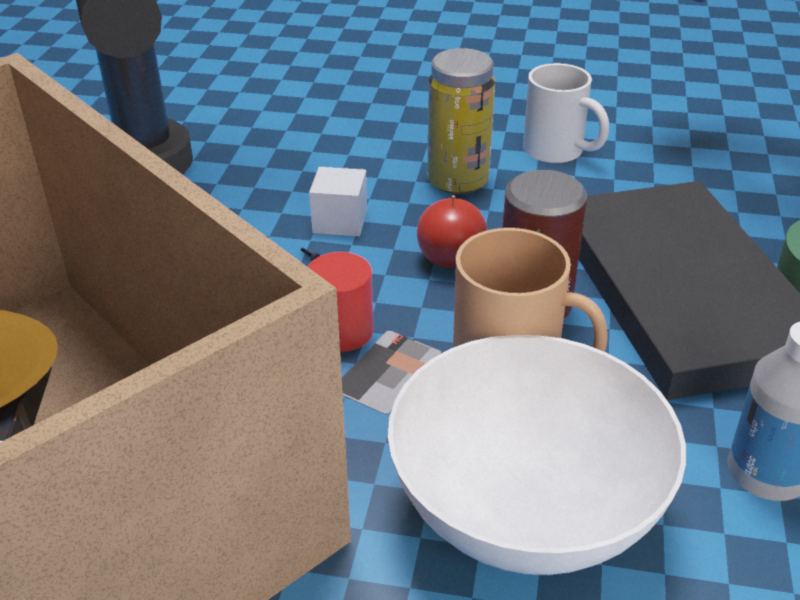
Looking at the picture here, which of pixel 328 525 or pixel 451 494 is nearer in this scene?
pixel 328 525

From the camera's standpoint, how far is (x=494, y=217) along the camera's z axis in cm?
97.4

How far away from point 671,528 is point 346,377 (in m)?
0.277

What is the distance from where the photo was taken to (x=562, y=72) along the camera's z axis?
105.6 cm

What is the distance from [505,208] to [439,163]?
207 mm

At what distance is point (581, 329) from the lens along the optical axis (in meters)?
0.840

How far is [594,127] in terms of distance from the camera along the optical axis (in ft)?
3.660

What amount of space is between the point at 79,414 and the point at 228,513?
135mm

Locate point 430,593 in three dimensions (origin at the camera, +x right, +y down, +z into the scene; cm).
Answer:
(2.0, 19.1, 63.6)

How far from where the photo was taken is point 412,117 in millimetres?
1136

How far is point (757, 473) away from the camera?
686 millimetres

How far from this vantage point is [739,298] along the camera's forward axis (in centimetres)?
82.3

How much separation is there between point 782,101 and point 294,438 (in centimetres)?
84.7

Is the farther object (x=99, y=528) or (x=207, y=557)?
(x=207, y=557)

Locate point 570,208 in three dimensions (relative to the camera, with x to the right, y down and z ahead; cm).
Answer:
(13.4, -7.2, 77.0)

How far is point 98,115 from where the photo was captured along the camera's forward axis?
2.247ft

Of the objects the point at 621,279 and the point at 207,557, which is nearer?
the point at 207,557
